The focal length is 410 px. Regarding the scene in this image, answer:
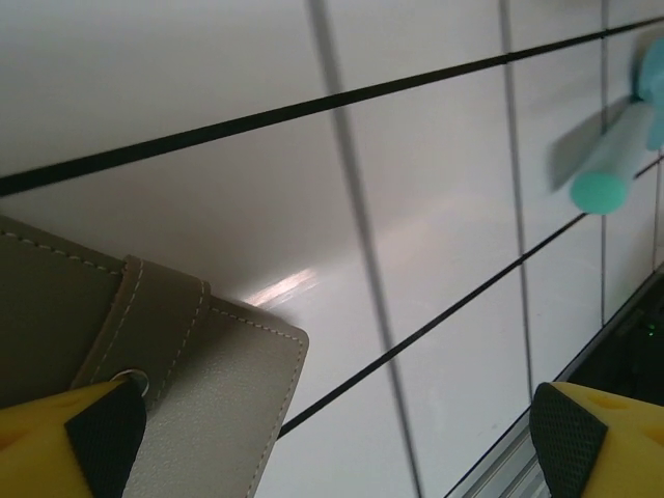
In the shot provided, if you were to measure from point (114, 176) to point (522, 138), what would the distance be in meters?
0.182

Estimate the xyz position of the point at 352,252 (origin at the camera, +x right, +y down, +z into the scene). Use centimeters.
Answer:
(0.8, 0.0, 14.7)

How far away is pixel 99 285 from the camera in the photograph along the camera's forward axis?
3.74 inches

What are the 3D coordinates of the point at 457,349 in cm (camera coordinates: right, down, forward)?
(6.0, 4.6, 19.5)

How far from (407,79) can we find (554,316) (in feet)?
0.594

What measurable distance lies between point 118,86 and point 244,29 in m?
0.038

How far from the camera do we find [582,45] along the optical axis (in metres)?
0.221

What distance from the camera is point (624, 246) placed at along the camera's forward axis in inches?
11.88

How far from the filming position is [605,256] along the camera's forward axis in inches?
11.22

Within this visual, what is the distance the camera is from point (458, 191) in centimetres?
17.7

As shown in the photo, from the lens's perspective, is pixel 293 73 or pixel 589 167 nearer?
pixel 293 73

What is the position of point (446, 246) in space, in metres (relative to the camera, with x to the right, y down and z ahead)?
(0.051, -0.002, 0.178)

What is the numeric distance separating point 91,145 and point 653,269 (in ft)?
1.393

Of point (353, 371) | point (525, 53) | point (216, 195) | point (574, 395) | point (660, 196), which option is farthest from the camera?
point (660, 196)

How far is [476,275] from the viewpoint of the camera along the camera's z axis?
19.5cm

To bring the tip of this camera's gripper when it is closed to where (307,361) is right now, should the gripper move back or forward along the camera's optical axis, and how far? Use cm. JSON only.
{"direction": "forward", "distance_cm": 4.9}

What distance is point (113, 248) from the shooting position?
4.00 inches

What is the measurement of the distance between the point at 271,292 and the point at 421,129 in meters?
0.086

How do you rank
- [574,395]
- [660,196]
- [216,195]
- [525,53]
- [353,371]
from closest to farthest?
[574,395]
[216,195]
[353,371]
[525,53]
[660,196]

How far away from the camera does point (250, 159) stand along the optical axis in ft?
0.391

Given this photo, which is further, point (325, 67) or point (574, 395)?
point (325, 67)

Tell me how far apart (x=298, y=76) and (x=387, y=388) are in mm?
124

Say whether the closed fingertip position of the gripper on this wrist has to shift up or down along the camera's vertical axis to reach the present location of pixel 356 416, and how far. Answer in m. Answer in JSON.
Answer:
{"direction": "down", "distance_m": 0.031}

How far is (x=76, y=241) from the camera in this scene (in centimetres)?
9.6

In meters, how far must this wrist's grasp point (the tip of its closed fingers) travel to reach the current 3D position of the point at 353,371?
0.065

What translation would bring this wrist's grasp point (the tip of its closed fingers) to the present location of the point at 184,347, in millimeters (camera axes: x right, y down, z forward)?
(-39, -9, 12)

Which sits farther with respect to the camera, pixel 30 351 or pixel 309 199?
pixel 309 199
